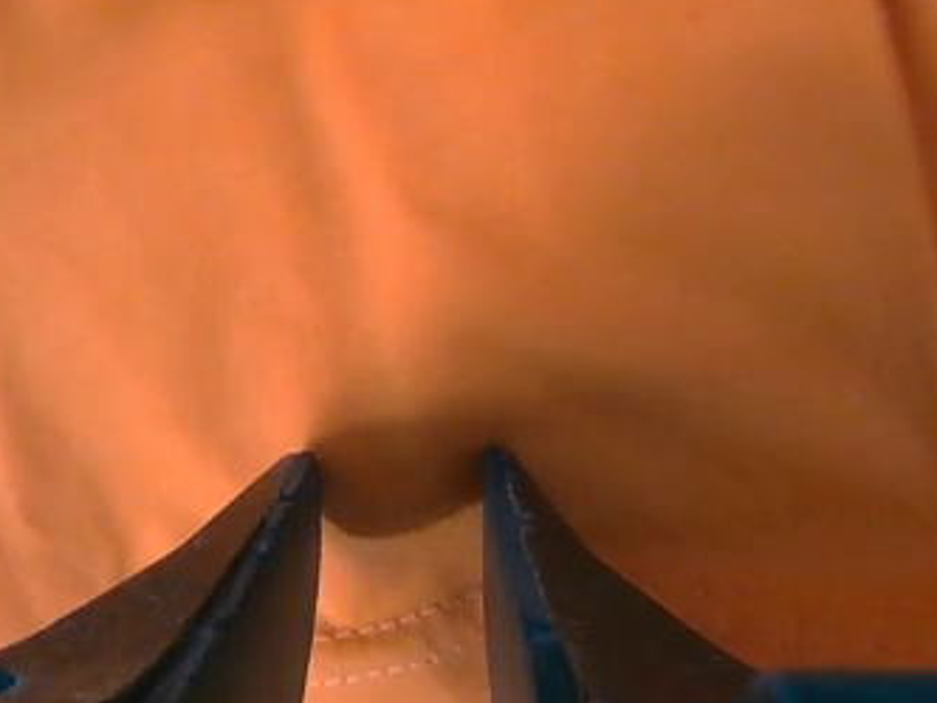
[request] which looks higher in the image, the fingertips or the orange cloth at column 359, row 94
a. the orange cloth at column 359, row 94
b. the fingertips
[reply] a.
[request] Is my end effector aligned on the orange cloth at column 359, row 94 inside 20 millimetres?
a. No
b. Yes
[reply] a.
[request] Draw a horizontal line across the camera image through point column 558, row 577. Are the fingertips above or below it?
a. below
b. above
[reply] b.
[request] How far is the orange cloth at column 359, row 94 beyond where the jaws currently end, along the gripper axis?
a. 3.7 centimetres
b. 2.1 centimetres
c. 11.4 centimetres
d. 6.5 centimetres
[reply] b.
